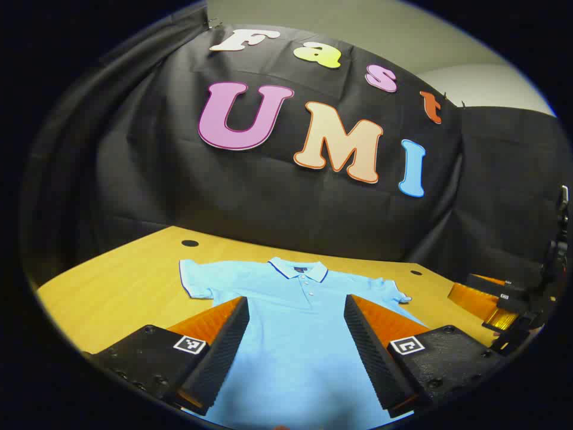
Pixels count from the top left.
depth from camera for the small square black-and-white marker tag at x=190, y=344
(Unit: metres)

0.055 metres

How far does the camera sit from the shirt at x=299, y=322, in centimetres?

26.7 centimetres

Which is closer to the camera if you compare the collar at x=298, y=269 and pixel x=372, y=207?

the collar at x=298, y=269

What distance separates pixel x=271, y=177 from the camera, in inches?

24.0 inches

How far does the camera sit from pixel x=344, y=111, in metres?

0.604 metres

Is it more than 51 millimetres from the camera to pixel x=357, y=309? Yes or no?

yes

